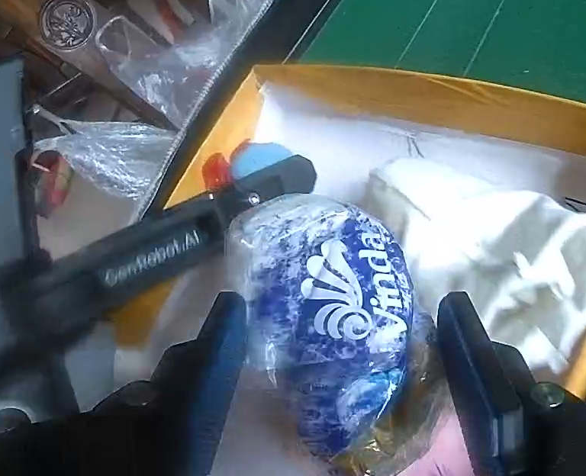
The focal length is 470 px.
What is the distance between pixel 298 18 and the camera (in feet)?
1.009

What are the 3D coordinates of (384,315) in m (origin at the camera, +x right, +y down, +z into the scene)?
(0.023, 0.020, 0.117)

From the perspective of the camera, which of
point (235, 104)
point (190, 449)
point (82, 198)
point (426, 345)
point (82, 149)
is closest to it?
point (190, 449)

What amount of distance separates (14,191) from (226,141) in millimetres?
137

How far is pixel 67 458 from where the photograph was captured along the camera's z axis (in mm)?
74

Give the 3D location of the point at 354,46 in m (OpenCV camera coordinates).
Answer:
(0.037, -0.117, 0.271)

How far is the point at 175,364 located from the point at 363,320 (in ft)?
0.157

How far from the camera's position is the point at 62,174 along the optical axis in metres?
2.309

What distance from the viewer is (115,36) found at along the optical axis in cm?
65.7

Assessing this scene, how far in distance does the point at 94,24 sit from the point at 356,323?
722mm

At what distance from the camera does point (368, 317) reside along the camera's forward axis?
0.117m

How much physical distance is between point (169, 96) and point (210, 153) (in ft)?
1.482

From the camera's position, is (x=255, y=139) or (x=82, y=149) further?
(x=82, y=149)

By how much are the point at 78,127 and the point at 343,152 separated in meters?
0.560

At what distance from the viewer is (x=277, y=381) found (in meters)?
0.125

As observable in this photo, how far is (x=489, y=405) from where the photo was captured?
7.7cm

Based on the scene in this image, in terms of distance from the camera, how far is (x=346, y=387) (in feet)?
0.372

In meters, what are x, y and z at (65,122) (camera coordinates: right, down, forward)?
(-0.344, -0.163, 0.631)

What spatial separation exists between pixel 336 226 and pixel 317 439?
58 mm

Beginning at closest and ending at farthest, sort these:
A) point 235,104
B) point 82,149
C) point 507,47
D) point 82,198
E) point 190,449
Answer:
point 190,449, point 507,47, point 235,104, point 82,149, point 82,198

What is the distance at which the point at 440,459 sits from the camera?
0.437ft

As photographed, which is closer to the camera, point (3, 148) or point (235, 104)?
point (3, 148)

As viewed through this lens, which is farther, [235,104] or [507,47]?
[235,104]
